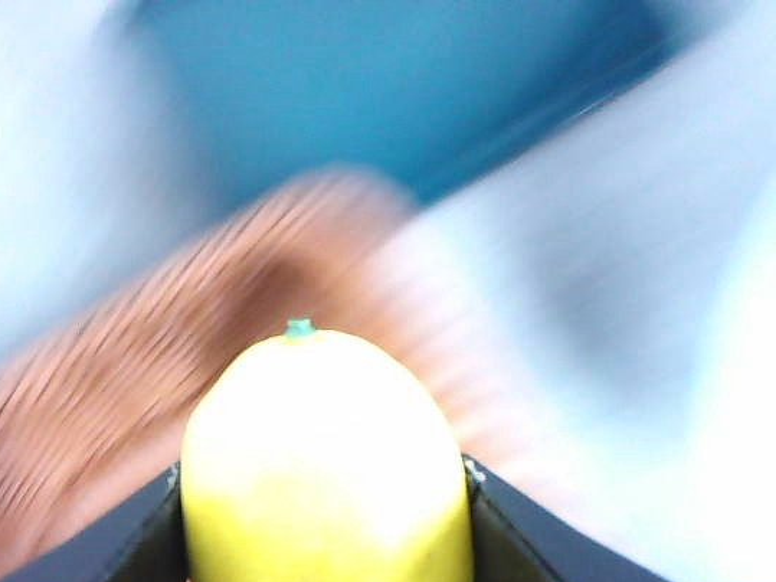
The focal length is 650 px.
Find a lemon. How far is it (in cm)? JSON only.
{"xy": [326, 497], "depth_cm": 9.7}
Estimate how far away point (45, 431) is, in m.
0.251
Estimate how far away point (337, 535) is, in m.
0.096
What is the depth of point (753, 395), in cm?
31.1
